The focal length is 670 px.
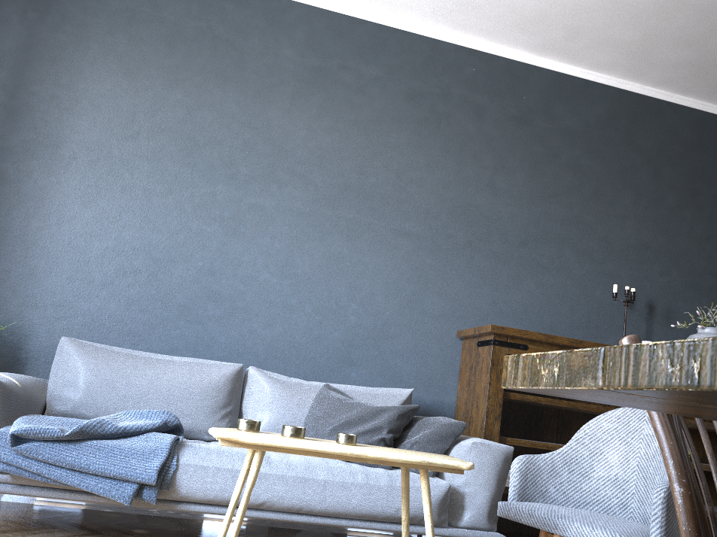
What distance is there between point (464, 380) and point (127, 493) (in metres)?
1.97

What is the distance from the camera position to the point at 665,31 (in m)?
3.86

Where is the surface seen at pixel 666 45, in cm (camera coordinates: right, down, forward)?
(182, -132, 399)

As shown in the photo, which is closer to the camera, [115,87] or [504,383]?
[504,383]

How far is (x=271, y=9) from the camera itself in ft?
12.9

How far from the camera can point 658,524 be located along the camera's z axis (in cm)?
191

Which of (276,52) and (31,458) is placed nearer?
(31,458)

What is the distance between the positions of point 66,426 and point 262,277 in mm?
1360

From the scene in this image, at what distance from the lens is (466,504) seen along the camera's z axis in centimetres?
281

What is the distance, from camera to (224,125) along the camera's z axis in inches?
147

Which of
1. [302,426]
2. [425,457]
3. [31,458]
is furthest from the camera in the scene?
[302,426]

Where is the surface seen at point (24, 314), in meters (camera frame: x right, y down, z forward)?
(-1.67, 0.23, 3.32)

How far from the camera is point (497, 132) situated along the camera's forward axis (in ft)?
13.6

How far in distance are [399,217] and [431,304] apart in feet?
1.77

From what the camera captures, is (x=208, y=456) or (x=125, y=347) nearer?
(x=208, y=456)

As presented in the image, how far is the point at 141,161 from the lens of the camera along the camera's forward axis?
3.58m

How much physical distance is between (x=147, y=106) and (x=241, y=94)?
514 millimetres

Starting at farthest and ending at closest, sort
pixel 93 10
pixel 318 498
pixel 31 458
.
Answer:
pixel 93 10 → pixel 318 498 → pixel 31 458

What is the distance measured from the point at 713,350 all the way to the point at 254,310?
3325 mm

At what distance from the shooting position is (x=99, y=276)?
343 cm

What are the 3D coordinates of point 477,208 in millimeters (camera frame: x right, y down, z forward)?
(718, -360, 4030)

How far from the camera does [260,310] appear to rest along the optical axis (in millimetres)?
3608

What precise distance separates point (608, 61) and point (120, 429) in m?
3.57
